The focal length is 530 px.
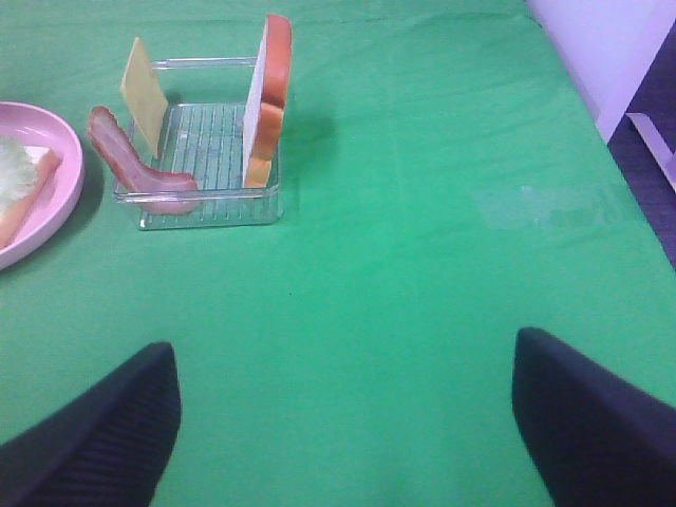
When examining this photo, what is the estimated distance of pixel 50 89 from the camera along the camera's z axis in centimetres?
56.9

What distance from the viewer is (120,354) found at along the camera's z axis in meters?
0.38

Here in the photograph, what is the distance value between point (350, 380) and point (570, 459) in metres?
0.28

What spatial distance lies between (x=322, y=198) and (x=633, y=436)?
0.41 metres

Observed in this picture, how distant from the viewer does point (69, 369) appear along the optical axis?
372 mm

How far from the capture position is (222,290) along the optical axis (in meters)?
0.41

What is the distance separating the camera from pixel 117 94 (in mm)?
567

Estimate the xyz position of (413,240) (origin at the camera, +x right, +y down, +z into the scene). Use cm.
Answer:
(6.5, 0.5, 45.2)

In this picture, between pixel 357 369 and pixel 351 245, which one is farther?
pixel 351 245

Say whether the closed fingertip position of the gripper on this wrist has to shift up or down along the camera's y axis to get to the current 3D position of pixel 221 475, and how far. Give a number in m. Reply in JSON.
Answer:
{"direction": "down", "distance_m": 0.118}

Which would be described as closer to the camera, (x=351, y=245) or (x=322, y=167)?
(x=351, y=245)

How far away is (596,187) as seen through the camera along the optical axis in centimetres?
49.6

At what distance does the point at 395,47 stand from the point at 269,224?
308 millimetres

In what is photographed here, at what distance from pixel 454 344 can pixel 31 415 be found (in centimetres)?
29.3

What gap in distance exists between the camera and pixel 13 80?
0.58 m

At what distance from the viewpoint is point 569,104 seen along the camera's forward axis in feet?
1.88

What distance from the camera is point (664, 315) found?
41.1 cm

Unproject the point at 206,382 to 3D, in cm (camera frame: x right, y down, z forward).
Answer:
(-9.1, 10.3, 36.8)

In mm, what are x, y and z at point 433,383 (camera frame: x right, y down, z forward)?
(67, 104, 371)

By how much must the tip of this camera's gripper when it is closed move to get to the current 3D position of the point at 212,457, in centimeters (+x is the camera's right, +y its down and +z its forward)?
(-7.9, 11.0, 21.7)

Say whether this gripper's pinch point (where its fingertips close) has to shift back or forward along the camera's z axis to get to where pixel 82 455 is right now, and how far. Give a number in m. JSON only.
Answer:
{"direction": "back", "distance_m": 0.042}

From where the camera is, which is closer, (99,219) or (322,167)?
(99,219)

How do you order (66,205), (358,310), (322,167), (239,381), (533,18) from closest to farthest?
(239,381) < (358,310) < (66,205) < (322,167) < (533,18)

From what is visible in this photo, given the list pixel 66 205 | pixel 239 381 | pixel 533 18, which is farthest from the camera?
pixel 533 18

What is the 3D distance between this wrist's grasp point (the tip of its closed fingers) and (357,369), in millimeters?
264

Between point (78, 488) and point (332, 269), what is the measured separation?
35.6 cm

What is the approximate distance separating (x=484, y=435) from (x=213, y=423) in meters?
0.18
